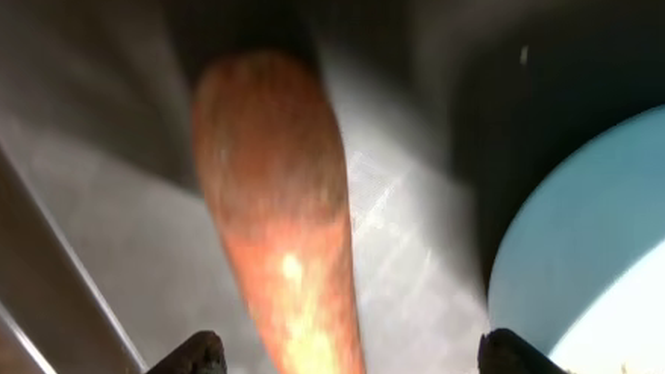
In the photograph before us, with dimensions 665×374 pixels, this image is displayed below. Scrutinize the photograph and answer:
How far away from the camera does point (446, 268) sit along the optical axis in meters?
0.136

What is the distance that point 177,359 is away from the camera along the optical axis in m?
0.079

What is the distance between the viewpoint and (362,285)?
13.7 centimetres

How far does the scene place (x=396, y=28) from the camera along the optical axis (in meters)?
0.103

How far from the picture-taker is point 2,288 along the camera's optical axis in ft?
0.417

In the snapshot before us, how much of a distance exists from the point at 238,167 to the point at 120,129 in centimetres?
3.9

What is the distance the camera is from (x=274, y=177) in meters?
0.087

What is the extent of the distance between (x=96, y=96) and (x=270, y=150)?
0.150 feet

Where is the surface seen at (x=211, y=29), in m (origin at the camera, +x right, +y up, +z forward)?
(-0.024, 0.032, 0.100)

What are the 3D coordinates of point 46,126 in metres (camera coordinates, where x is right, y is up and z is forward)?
(-0.061, 0.013, 0.107)

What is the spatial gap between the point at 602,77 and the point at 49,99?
12.3 centimetres

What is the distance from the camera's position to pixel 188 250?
126 mm

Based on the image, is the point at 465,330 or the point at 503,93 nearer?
the point at 503,93

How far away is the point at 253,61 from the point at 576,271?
0.076 meters

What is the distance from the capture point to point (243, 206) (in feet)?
0.295

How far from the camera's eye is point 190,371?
0.078 meters

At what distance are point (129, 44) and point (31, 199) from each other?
1.78 inches

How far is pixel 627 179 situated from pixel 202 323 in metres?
0.113

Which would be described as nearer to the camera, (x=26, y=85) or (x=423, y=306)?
(x=26, y=85)

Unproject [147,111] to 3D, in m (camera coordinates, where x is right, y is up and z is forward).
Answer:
(-0.040, 0.016, 0.107)

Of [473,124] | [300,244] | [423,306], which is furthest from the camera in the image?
[423,306]

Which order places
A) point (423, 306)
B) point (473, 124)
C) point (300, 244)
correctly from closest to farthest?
point (300, 244) < point (473, 124) < point (423, 306)
